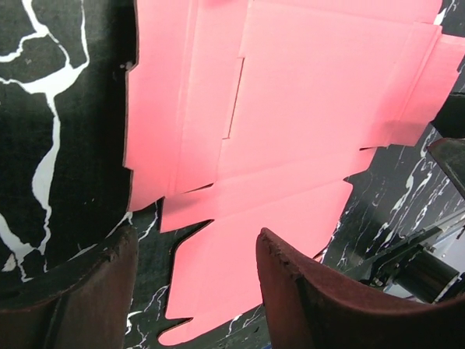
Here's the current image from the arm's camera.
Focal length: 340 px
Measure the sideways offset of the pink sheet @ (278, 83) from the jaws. right: 1.5in
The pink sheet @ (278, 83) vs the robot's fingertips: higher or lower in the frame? higher
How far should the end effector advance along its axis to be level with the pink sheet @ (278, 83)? about 2.1in
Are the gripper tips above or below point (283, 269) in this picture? above
